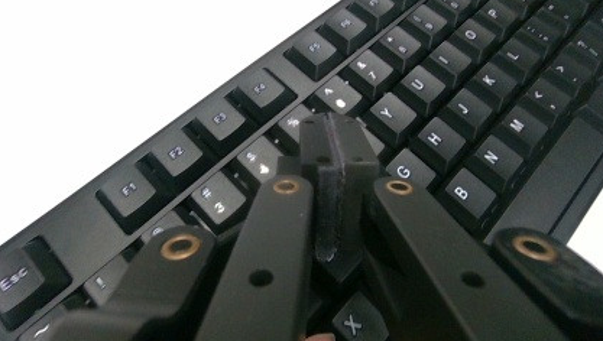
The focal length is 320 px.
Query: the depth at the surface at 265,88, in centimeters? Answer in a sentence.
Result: In camera coordinates, the surface at 265,88 has a depth of 11.6 cm.
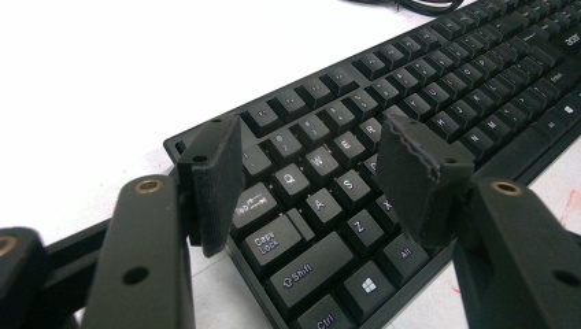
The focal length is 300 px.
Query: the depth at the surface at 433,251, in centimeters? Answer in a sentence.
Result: In camera coordinates, the surface at 433,251 has a depth of 13.8 cm.
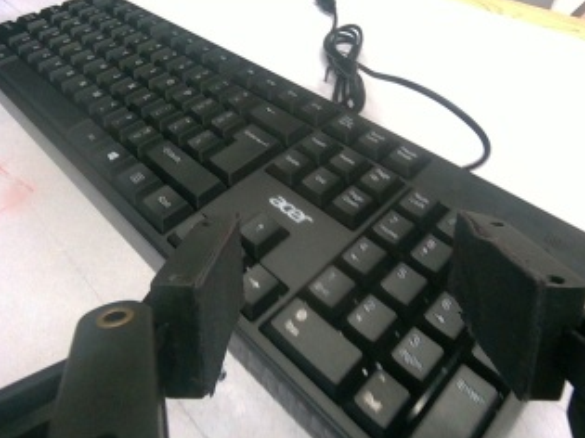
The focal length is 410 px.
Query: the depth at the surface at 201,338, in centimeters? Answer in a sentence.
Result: In camera coordinates, the surface at 201,338 has a depth of 7.2 cm.
